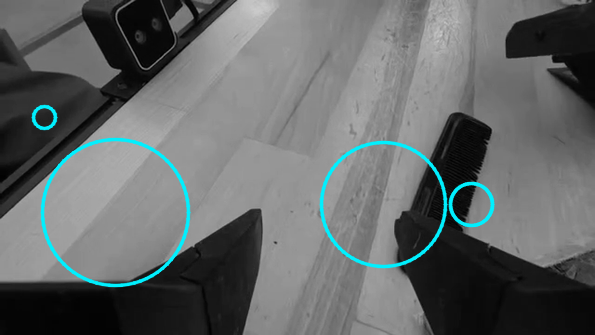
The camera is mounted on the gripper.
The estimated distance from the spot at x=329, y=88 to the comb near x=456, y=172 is 106 mm.
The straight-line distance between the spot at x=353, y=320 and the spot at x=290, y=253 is 42 mm.
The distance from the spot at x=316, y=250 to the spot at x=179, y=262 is 96 mm.
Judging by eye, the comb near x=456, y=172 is 182 mm from the camera.
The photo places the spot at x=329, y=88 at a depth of 228 mm.
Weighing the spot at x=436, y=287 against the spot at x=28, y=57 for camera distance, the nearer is the spot at x=436, y=287.
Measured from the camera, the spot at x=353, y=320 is 136 mm away.
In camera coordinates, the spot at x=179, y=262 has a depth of 68 mm.
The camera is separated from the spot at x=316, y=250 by 154 mm.
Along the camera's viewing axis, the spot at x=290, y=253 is 153 mm out.
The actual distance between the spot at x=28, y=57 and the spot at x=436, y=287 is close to 2002 mm.
